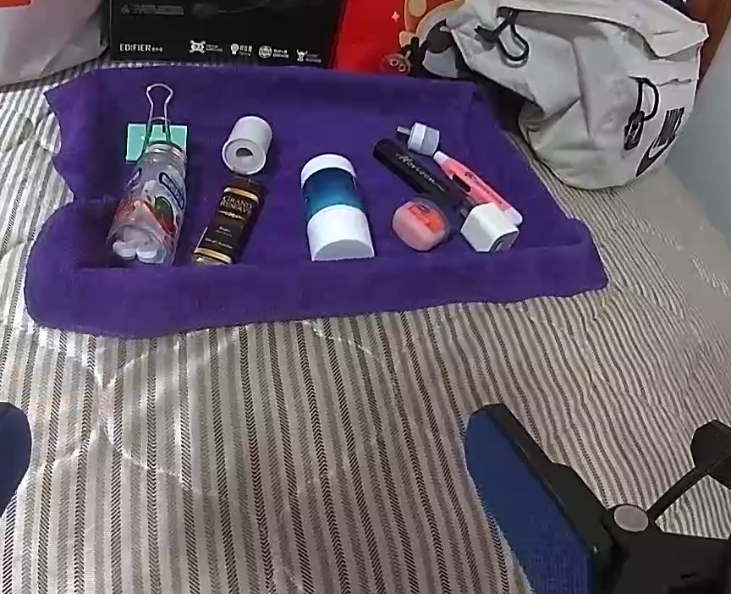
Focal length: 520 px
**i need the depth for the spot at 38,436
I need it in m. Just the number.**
0.198

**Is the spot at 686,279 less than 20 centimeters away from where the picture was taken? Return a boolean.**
false

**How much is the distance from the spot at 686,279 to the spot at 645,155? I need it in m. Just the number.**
0.128

